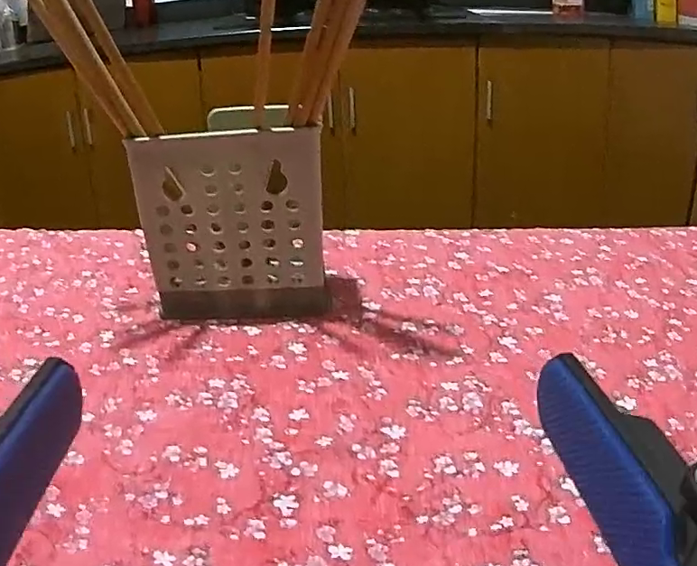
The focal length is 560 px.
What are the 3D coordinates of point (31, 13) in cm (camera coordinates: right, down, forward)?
(-122.9, -101.3, 170.4)

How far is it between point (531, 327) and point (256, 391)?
201 millimetres

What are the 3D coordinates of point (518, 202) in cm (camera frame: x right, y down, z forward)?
(51.8, -23.3, 161.7)

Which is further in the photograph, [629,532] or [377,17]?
[377,17]

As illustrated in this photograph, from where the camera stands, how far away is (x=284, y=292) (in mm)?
409

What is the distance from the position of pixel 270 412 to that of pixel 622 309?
28.1 cm

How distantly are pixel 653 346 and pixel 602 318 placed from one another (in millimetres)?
50

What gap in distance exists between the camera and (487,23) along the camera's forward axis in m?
1.358

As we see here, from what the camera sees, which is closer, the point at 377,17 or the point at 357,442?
the point at 357,442

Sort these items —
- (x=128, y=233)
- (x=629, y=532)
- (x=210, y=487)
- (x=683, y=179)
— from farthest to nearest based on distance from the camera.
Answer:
(x=683, y=179)
(x=128, y=233)
(x=210, y=487)
(x=629, y=532)

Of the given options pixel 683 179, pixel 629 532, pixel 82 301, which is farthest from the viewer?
pixel 683 179

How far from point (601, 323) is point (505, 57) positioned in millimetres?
1222

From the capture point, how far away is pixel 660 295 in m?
0.421

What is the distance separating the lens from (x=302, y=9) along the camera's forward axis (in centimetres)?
157.3

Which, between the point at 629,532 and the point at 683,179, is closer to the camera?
the point at 629,532

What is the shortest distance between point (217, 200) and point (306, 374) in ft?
0.429

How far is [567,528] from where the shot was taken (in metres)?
0.240

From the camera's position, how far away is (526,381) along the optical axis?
0.342 metres

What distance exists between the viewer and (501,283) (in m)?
0.452

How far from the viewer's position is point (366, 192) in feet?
5.196

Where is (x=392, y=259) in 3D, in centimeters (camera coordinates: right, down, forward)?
(3.9, -2.1, 49.1)

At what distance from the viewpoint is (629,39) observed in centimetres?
137.5

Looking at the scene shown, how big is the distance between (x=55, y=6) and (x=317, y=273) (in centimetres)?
25.8
